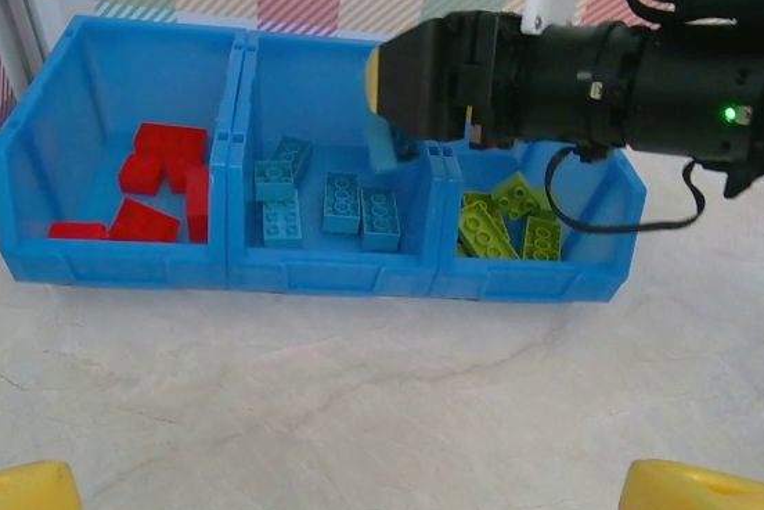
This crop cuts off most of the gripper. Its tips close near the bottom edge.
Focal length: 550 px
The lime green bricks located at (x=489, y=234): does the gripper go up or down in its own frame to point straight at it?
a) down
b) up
a
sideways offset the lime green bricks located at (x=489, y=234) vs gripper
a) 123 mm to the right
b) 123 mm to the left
a
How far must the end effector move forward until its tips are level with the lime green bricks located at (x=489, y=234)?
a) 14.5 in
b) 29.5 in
a
